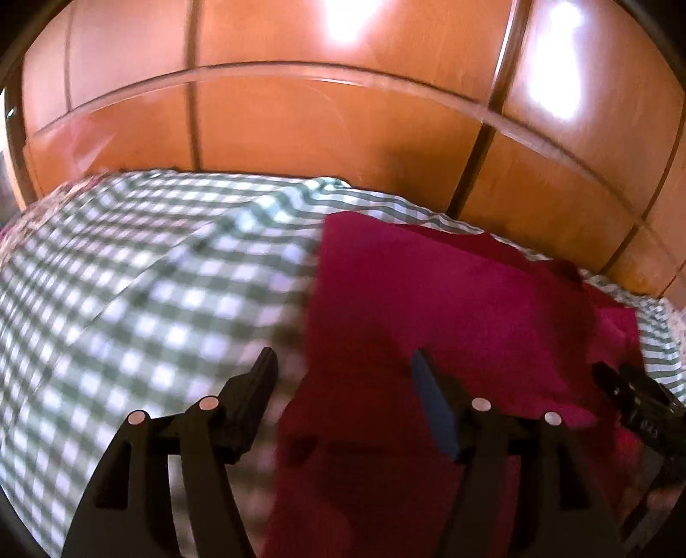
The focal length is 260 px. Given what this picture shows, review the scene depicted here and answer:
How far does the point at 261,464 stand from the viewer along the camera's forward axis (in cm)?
11.0

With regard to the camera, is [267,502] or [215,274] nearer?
[267,502]

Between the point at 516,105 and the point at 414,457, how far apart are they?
37.5cm

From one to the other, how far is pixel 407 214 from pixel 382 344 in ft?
0.618

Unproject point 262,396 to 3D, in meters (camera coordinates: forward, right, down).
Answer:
(0.090, -0.030, 0.041)

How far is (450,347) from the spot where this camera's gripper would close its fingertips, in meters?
0.070

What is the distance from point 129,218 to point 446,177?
1.312ft

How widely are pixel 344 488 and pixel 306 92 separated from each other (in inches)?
14.61

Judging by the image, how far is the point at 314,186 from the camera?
0.918ft

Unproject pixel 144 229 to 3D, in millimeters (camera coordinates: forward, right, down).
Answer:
(205, -198, -58)

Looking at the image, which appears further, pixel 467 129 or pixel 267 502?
pixel 467 129

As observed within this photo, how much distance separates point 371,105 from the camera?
0.262 m

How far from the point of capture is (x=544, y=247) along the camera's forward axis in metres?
0.347

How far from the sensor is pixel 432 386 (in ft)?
0.300

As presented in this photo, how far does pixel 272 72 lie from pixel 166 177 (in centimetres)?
20.4

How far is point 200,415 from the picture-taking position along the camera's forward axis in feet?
0.216

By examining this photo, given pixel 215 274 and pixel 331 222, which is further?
pixel 331 222

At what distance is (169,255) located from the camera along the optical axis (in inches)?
6.59

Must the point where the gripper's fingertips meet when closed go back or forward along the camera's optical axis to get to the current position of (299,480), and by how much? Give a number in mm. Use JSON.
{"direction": "back", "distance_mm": 34}

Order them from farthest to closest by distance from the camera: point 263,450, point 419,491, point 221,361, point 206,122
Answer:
1. point 206,122
2. point 221,361
3. point 263,450
4. point 419,491

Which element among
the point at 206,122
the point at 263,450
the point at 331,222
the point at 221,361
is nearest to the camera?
the point at 263,450

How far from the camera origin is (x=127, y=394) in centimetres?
11.4

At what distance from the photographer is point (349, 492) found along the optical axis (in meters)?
0.093

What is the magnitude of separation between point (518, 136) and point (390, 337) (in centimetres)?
31.6

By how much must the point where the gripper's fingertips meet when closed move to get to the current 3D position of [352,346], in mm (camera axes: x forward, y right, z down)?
(11, 6, -2)

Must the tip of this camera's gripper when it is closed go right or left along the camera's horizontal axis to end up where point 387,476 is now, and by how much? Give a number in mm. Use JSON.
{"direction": "right", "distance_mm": 21}

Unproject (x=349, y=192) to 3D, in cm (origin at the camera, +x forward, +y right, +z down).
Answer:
(29.6, 0.9, -11.1)
